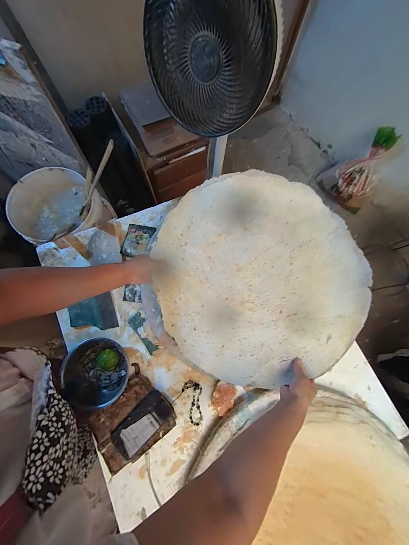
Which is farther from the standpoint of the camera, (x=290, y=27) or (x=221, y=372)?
(x=290, y=27)

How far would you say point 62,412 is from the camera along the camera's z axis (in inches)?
10.37

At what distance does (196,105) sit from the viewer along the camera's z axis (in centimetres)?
48.8

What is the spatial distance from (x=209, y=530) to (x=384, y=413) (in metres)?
0.610

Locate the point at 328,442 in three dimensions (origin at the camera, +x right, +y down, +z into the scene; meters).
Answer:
(0.307, 0.421, 0.489)

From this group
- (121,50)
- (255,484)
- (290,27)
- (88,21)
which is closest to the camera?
(255,484)

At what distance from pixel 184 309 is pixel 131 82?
4.009 feet

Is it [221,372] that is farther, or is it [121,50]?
[121,50]

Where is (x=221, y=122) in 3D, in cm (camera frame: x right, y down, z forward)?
(4.2, -38.2, 50.0)

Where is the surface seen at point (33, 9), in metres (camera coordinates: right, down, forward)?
(-0.591, -0.909, 0.681)

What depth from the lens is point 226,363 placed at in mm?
512

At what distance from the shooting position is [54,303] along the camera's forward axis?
1.137 feet

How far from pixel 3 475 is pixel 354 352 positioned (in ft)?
2.602

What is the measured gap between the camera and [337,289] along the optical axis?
55.9 cm

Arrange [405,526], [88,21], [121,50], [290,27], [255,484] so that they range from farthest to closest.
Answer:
1. [290,27]
2. [121,50]
3. [88,21]
4. [405,526]
5. [255,484]

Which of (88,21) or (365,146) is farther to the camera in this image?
(365,146)

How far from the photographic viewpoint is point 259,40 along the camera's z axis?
36.5 centimetres

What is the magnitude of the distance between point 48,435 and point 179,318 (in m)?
0.333

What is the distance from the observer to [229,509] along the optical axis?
258 millimetres

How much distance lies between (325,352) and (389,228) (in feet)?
4.518

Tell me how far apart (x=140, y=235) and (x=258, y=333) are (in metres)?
0.475

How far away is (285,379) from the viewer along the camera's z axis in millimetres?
488

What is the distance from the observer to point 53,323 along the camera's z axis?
1038 mm
